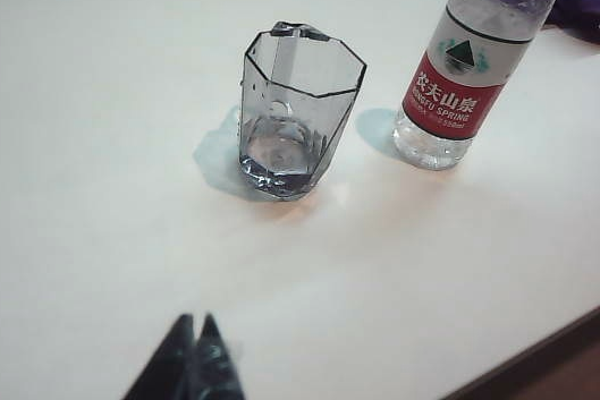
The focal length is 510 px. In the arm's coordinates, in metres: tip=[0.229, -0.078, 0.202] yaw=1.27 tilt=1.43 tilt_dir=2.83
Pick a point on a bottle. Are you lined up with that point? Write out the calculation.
Bottle: at (482, 36)
Where the gripper would land if lowered vertically: below the picture
Gap right in the picture ≈ 0.172 m
Gap up in the picture ≈ 0.268 m
Picture right, in the arm's axes = (cos(yaw), sin(yaw)) = (cos(1.27), sin(1.27)) = (0.296, 0.955)
Picture up, in the arm's axes = (-sin(yaw), cos(yaw)) = (-0.955, 0.296)
Move = gap right × picture right + gap up × picture up = 0.172 × (0.296, 0.955) + 0.268 × (-0.955, 0.296) = (-0.205, 0.244) m
Goal = tip + move = (0.229, -0.078) + (-0.205, 0.244) = (0.024, 0.166) m
Length of the move = √((-0.205)² + 0.244²) = 0.319 m
Lined up (within 0.02 m)? 0.319 ≥ 0.02, so no
